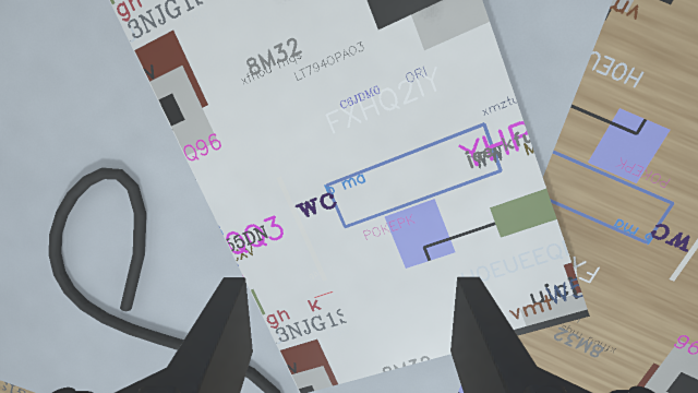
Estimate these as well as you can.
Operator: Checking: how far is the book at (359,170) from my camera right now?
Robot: 21.1 centimetres
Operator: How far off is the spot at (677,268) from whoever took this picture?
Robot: 21.8 centimetres
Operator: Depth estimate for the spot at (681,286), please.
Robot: 22.0 centimetres
